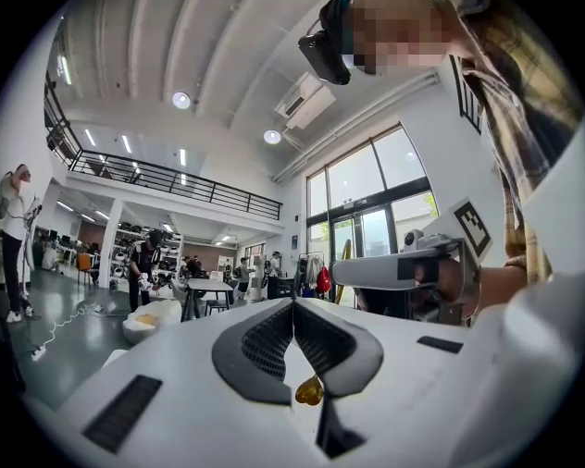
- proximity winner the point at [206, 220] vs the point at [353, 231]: the point at [353, 231]
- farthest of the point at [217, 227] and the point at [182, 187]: the point at [217, 227]
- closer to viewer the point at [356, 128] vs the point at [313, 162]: the point at [356, 128]
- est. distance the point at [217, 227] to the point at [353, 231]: 439 cm
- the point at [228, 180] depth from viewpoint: 426 cm
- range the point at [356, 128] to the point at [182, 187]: 536 cm
